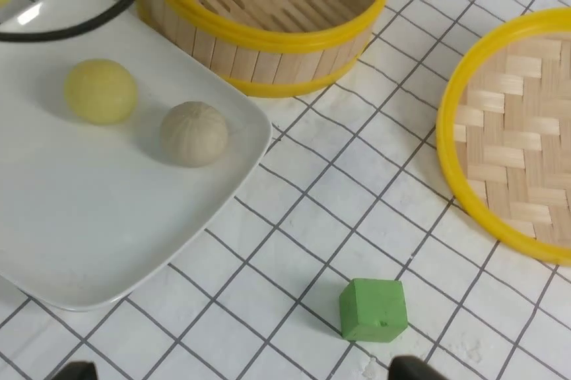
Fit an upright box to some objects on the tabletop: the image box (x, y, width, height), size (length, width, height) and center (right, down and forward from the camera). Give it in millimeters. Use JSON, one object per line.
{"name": "green cube", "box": [339, 278, 69, 64], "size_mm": [37, 35, 37], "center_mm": [55, 86, 414]}

